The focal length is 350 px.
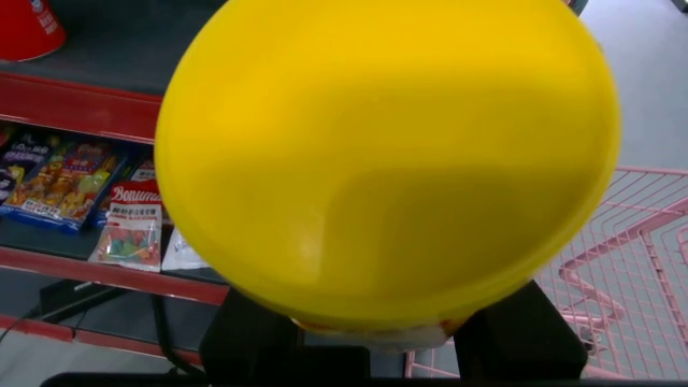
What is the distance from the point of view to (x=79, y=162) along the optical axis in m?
0.715

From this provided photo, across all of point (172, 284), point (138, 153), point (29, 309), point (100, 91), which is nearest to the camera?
point (100, 91)

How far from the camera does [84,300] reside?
3.129 ft

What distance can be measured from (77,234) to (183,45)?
52.4 cm

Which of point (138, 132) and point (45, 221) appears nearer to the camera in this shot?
point (138, 132)

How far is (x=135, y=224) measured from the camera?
0.647m

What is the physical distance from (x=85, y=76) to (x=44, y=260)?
0.536m

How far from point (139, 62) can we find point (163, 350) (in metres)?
0.861

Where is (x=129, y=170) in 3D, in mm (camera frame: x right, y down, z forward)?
(-440, -49, 731)

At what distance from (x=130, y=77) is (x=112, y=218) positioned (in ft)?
1.535

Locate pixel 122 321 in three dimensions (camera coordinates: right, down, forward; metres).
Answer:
(-0.604, 0.354, 0.970)

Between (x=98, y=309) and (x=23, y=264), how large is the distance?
383mm

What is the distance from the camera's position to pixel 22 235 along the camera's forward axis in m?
0.649

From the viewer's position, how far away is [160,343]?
0.928m

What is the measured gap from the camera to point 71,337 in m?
0.958

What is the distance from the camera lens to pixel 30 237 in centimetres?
64.8

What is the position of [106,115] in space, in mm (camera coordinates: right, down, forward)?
(-192, -65, 288)

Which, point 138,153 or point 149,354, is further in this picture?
point 149,354

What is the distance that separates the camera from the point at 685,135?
1.741m

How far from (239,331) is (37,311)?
1211 mm

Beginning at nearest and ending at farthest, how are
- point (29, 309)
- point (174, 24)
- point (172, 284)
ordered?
1. point (174, 24)
2. point (172, 284)
3. point (29, 309)

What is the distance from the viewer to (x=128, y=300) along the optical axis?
99.9cm
